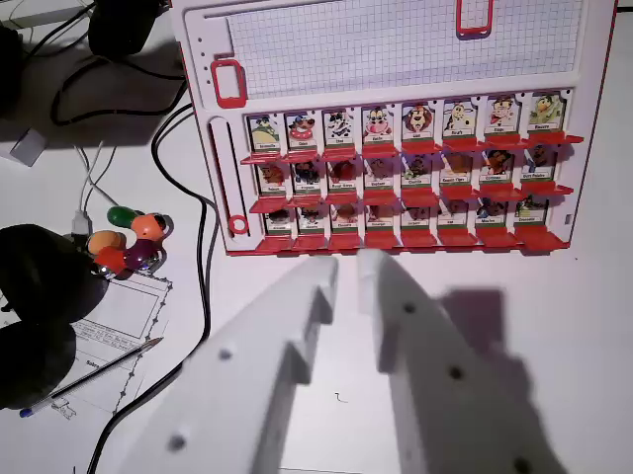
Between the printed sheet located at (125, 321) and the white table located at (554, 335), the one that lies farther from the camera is the printed sheet.
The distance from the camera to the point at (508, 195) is 277 millimeters.
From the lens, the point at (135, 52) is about 452 millimeters away.
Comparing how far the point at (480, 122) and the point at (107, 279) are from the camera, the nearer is the point at (480, 122).
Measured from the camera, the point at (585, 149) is 259 millimeters away.
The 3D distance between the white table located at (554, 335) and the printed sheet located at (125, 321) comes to 379 millimeters.
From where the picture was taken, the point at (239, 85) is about 271 millimeters away.
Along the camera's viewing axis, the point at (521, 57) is 242 millimeters out.
